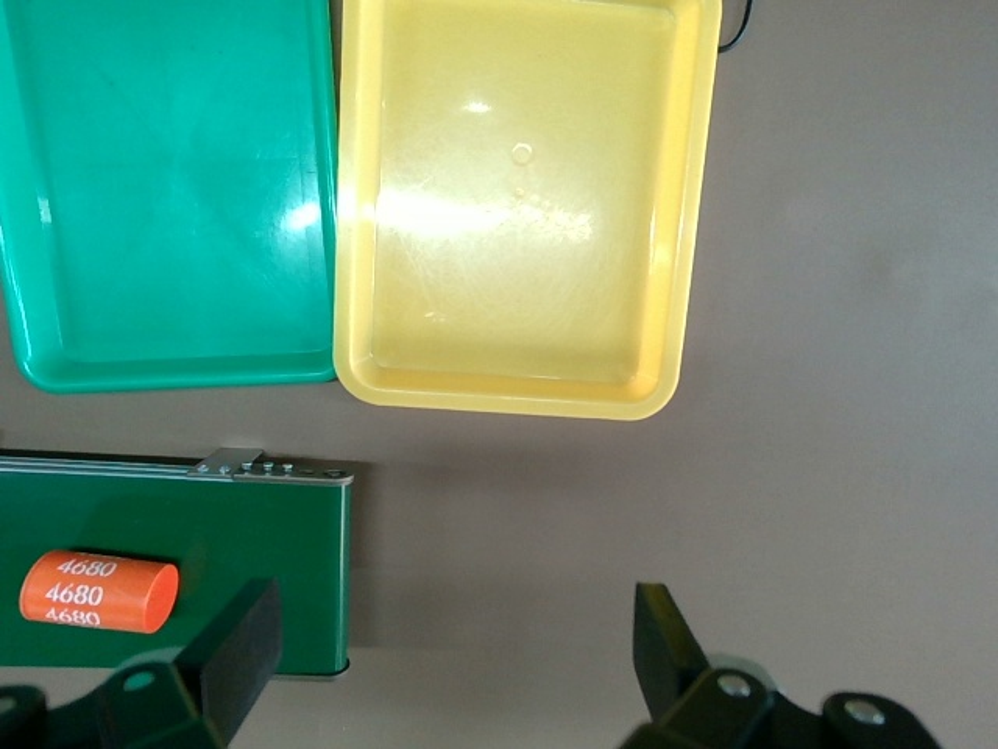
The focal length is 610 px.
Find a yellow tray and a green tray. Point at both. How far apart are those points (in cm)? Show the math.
Yellow tray: at (515, 381), depth ≈ 48.4 cm
Green tray: at (156, 367), depth ≈ 46.7 cm
Offset in the image plane ≈ 28.0 cm
Depth offset = 48.4 - 46.7 = 1.7 cm
Straight-line distance = √(offset in the image plane² + depth offset²) = √(28.0² + 1.7²) = 28.1 cm
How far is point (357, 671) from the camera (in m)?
0.530
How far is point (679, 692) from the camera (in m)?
0.113
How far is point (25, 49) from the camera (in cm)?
43.3
